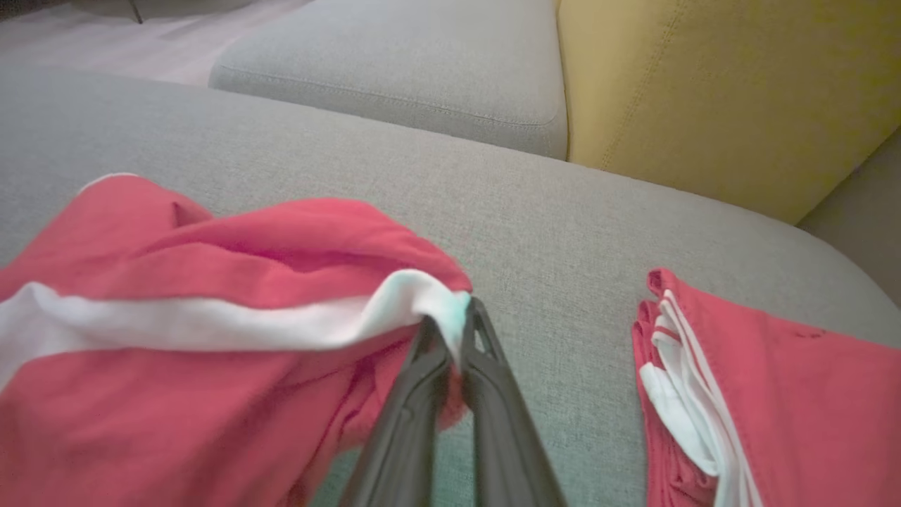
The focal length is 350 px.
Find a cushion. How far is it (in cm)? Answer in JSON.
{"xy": [439, 65], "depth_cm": 50.1}
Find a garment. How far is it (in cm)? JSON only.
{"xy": [208, 333], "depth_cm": 8.8}
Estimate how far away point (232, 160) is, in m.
0.254
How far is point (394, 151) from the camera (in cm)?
29.9
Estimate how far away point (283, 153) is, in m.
0.270
